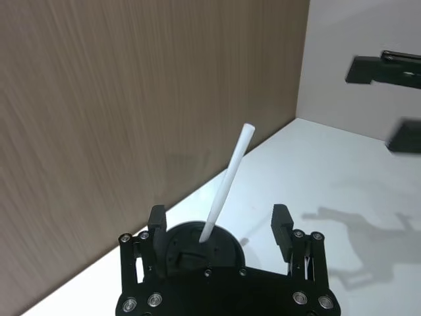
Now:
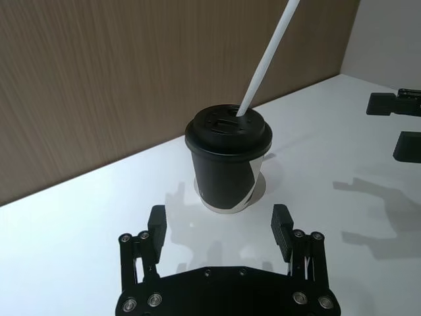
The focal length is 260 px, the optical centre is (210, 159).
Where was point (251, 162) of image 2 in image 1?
hidden
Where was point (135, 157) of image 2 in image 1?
[91, 269]
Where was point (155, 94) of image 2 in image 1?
[105, 197]
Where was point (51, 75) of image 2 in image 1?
out of view
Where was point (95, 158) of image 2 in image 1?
[40, 287]
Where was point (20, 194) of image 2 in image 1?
out of view
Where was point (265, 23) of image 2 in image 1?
[216, 94]
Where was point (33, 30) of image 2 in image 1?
out of view
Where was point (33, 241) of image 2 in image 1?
out of view
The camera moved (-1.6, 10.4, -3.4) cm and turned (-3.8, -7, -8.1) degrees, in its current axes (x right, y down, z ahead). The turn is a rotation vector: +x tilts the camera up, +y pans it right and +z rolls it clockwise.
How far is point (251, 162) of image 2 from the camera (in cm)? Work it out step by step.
In image 1: hidden, so can't triangulate
Depth ≈ 25.6 cm
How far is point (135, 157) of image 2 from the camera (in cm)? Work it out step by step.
In image 1: (91, 269)
Lens distortion: small
Without the rotation = (91, 269) rotated by (3.8, 7, 8.1) degrees = (118, 230)
Parallax in y = 230 − 157 = 73 px
Pixels from centre = 230 − 159 = 71 px
Depth = (focal length × move down − pixels from centre × move ahead) / parallax = (260 × 10.4 − 71 × (-3.4)) / 73 = (2704 − (-241.4)) / 73 = 2945.4 / 73 = 40.3 cm
